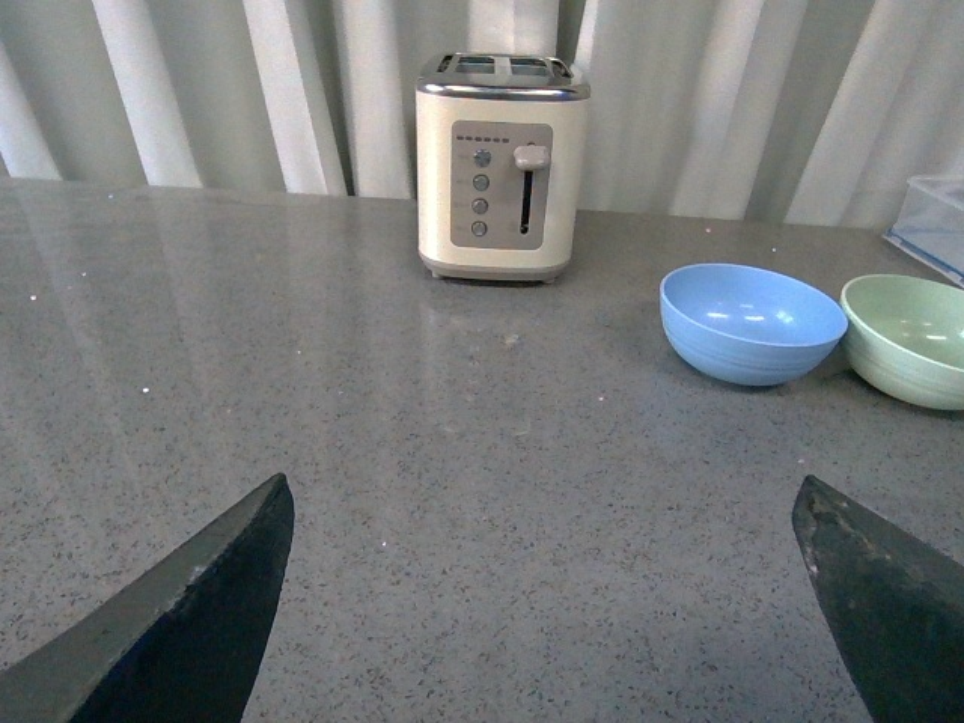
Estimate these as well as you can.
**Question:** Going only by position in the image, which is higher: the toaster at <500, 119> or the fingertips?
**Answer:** The toaster at <500, 119>.

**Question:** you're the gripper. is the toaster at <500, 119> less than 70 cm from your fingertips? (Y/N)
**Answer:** Y.

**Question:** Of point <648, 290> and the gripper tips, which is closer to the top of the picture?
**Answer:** Point <648, 290>.

